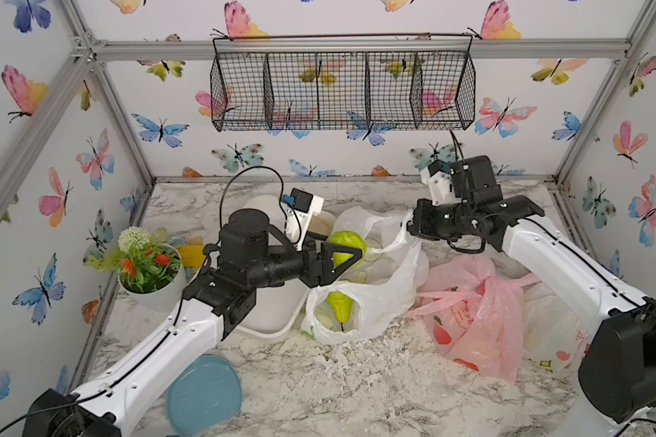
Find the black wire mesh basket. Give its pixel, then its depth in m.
(248, 84), 1.001 m
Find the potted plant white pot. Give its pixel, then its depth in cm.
(150, 270), 85.4 cm
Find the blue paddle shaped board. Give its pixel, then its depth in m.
(219, 390), 0.862 m
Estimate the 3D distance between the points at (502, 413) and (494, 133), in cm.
69.1
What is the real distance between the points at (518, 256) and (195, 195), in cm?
88.2
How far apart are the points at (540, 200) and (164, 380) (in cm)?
105.4
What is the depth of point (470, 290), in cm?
85.1
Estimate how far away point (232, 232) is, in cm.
58.9
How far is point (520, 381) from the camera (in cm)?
87.4
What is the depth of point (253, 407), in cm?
84.4
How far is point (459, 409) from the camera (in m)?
0.843
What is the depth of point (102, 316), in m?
1.022
